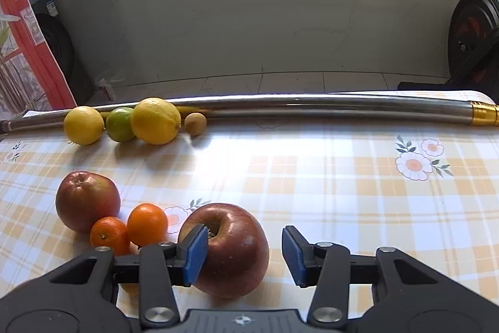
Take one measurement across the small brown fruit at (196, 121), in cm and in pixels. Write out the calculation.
Actual span ~ 2.8 cm
Edges: (186, 132), (203, 115)
Span in pixels = sqrt((203 - 186)**2 + (132 - 115)**2) = 24 px
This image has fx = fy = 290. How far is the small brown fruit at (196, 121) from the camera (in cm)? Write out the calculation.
Depth = focal length * actual span / span in pixels = 290 * 2.8 / 24 = 33.8 cm
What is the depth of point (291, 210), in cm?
24.5
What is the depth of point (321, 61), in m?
1.283
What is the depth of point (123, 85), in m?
1.589
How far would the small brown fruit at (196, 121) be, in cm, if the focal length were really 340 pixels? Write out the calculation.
Depth = focal length * actual span / span in pixels = 340 * 2.8 / 24 = 39.7 cm
